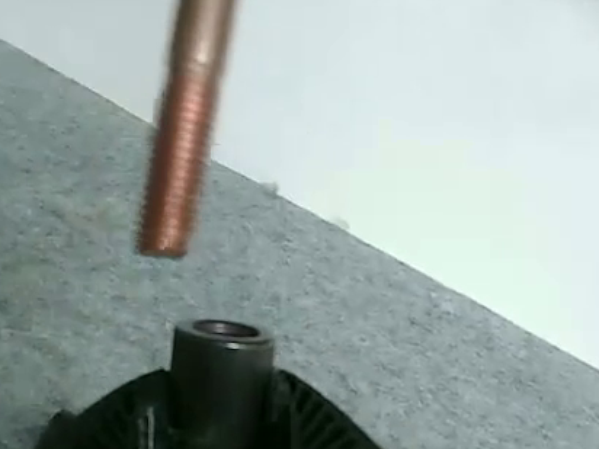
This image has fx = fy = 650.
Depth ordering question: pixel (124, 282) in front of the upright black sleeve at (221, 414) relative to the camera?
no
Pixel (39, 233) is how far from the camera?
~35.6 cm
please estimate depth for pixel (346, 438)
~10.4 cm
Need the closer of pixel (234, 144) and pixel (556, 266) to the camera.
pixel (556, 266)
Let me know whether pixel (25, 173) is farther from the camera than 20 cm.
yes
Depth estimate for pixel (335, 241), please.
~46.7 cm
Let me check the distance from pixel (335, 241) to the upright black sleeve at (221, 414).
~36.2 cm
